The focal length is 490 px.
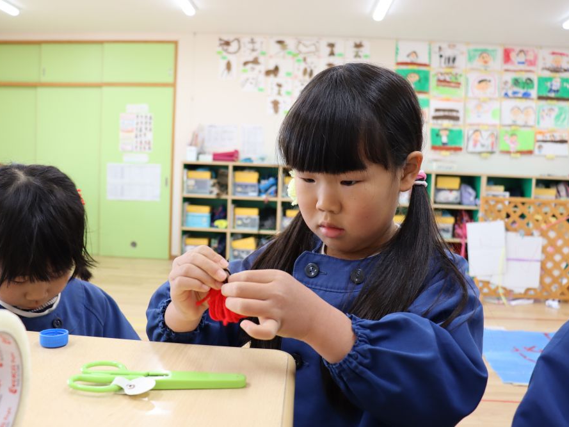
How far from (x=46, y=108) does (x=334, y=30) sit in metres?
3.09

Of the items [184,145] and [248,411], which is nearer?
[248,411]

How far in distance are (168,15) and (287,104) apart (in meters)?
1.41

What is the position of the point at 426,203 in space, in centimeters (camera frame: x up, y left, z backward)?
(2, -24, -82)

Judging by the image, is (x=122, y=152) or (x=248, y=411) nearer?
(x=248, y=411)

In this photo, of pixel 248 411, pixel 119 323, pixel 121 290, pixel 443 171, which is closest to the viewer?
pixel 248 411

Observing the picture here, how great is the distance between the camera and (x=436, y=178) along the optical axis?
4.51 metres

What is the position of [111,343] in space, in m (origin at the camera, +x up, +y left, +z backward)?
(-0.17, 0.22, -0.62)

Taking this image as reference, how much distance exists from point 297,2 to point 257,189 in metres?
1.66

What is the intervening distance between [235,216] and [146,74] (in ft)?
5.72

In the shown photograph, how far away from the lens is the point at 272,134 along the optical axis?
4.98 m

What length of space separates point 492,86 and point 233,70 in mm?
2558

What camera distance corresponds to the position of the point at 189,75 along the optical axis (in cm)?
493

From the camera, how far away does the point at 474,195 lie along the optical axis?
454 centimetres

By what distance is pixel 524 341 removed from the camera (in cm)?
276

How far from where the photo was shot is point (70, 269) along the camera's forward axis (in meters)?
0.93

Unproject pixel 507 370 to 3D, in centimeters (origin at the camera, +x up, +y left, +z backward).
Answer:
(-74, -105, -232)

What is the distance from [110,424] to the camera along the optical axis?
42cm

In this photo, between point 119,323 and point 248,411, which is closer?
point 248,411

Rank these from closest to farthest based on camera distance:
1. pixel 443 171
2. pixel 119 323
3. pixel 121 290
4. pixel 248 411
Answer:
pixel 248 411 → pixel 119 323 → pixel 121 290 → pixel 443 171

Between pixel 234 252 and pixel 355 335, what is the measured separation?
410cm

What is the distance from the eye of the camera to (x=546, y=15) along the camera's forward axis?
4.04m

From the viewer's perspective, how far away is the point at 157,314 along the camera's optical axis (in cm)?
76
